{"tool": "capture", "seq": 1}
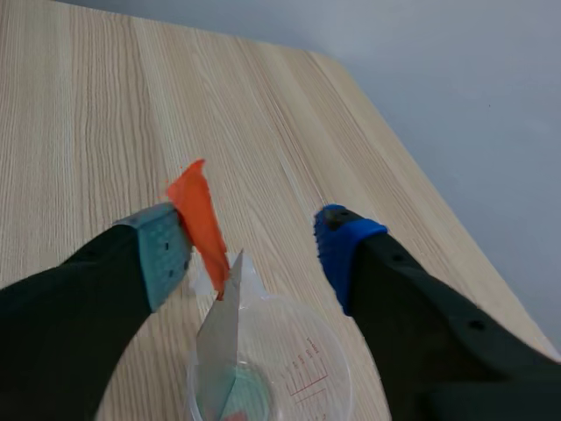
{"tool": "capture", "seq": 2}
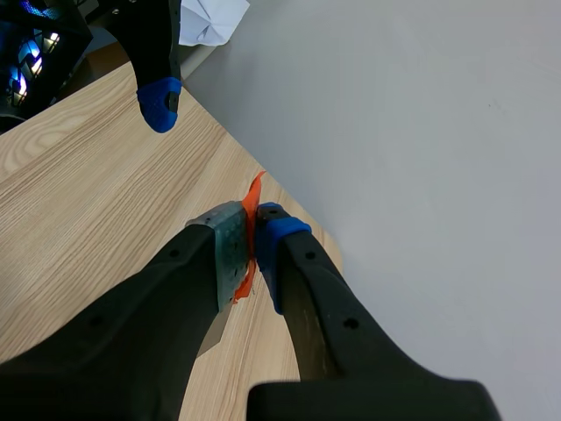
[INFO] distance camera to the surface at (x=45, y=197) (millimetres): 358
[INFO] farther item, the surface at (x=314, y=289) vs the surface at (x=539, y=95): surface at (x=539, y=95)
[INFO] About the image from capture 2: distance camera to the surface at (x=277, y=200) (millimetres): 718
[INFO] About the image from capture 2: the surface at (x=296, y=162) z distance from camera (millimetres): 829
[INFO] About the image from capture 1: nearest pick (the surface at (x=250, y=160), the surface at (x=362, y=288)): surface at (x=362, y=288)
